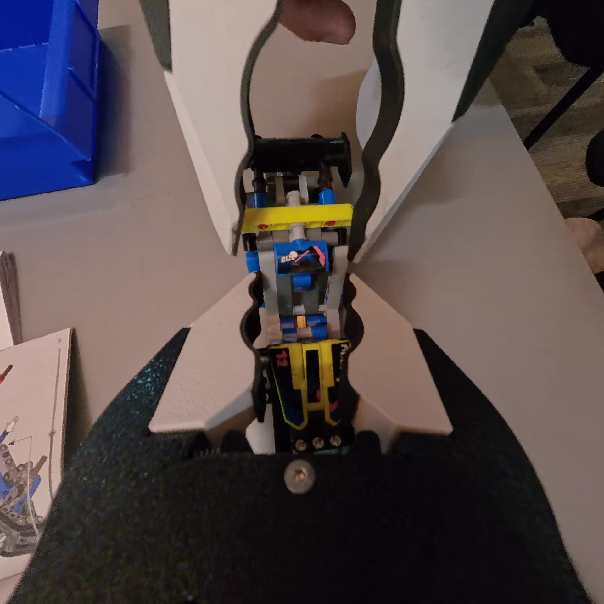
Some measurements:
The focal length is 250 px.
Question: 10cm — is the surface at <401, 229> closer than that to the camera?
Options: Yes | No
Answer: No

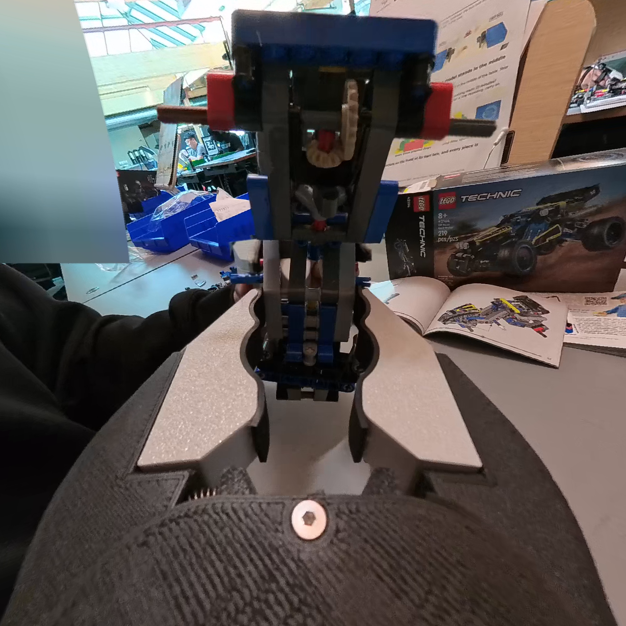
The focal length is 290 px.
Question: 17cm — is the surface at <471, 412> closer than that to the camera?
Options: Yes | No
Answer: Yes

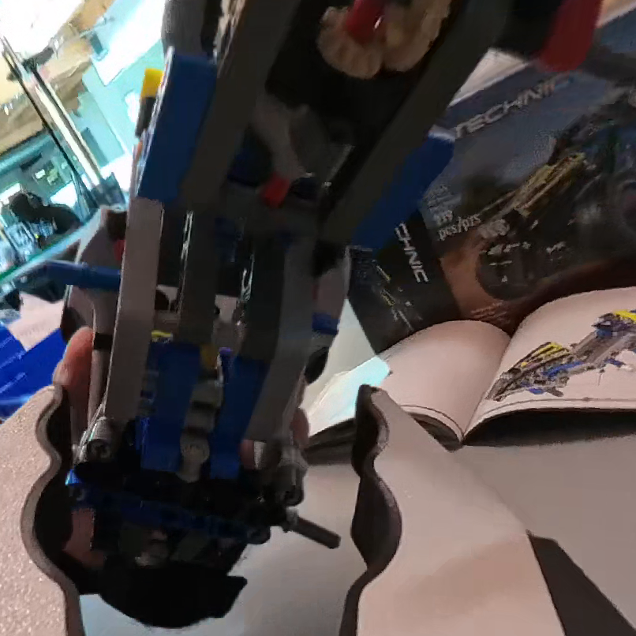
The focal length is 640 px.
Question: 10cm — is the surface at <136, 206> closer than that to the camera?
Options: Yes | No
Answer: No

